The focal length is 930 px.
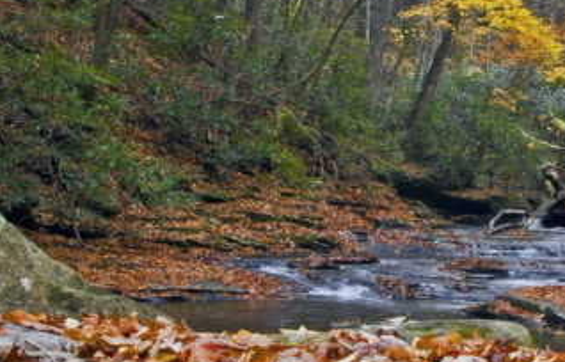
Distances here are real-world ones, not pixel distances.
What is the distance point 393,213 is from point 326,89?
3469 mm

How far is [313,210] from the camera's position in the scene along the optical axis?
61.7 feet

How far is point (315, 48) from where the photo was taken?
72.5 ft

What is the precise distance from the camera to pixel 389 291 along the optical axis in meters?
12.6

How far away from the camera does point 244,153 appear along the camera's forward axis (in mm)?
19123

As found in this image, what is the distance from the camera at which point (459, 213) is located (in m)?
23.4

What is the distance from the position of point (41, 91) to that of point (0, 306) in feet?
21.5

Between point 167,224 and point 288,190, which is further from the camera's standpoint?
point 288,190

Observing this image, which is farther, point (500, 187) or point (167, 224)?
point (500, 187)

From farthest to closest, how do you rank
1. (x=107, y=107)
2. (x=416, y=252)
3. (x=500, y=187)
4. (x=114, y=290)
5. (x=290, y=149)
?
(x=500, y=187), (x=290, y=149), (x=416, y=252), (x=107, y=107), (x=114, y=290)

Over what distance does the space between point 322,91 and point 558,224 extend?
643cm

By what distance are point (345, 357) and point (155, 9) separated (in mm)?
18845

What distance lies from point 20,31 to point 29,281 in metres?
8.87

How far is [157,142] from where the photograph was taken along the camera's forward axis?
728 inches

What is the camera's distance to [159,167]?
1371 centimetres

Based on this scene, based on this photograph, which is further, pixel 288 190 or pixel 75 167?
pixel 288 190

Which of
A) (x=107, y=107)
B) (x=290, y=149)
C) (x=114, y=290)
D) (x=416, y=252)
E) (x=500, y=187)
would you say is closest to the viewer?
(x=114, y=290)

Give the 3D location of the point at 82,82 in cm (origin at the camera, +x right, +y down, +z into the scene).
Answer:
(-276, -139, 1367)

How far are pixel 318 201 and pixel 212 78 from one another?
336cm

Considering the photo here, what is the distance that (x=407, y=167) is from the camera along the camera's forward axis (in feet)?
80.9

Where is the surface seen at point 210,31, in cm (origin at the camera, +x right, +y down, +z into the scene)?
(-146, -313, 1987)

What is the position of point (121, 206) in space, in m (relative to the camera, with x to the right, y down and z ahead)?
(-2.35, 0.38, 14.46)

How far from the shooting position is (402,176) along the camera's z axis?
79.1 ft
